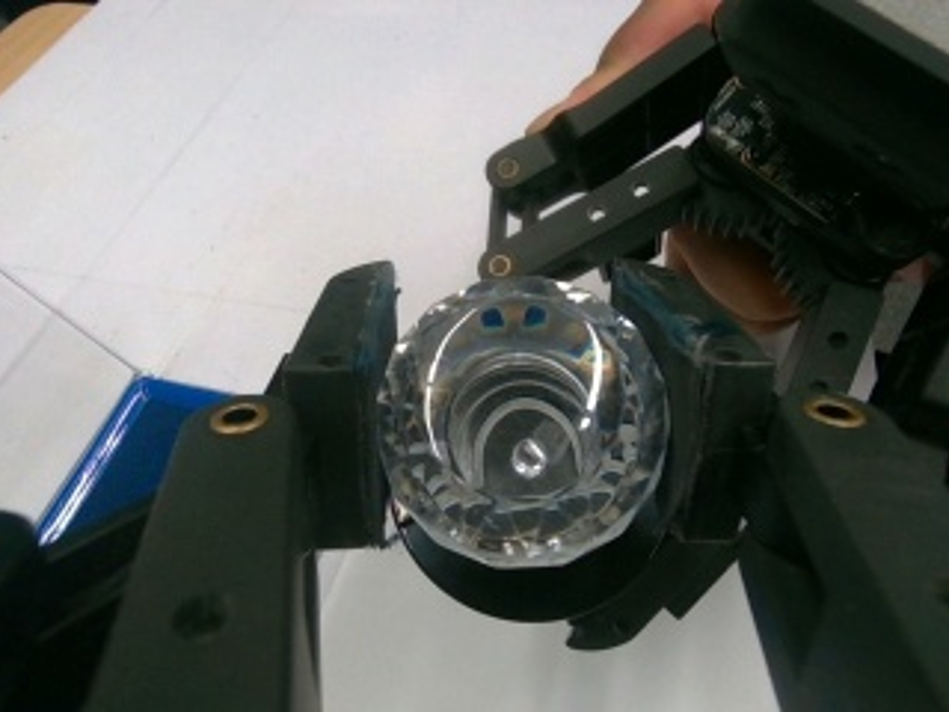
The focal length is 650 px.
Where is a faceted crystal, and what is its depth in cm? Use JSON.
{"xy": [523, 390], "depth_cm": 9.2}
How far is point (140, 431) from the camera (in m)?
0.23
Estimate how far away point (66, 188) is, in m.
0.34
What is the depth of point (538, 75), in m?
0.37
